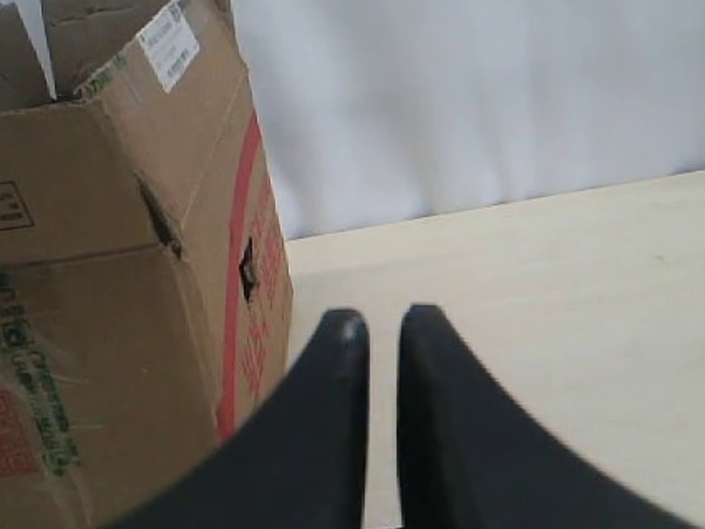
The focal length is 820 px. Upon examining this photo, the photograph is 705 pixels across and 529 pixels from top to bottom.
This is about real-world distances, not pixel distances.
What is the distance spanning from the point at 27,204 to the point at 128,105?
5.4 cm

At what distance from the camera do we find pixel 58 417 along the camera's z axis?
0.367 m

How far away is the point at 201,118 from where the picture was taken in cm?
41.8

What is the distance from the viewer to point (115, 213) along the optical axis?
12.41 inches

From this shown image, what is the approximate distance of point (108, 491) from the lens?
388 mm

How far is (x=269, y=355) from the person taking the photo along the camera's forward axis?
0.518m

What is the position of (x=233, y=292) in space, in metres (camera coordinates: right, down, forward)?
(-0.062, 0.014, 0.427)

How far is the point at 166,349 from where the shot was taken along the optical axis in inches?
13.89

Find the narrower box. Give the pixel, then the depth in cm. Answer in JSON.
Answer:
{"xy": [25, 362], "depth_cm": 35.1}

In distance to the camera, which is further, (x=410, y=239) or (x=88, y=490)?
(x=410, y=239)

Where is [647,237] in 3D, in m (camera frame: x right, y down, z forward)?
(0.240, -0.022, 0.668)

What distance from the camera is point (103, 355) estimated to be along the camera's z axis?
35.2cm

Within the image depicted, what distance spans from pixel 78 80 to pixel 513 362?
0.363m

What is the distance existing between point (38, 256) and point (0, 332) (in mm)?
42

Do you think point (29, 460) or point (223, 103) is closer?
point (29, 460)

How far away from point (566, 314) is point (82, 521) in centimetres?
34.4

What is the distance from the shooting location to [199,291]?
0.355 meters

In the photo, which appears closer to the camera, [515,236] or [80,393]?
[80,393]
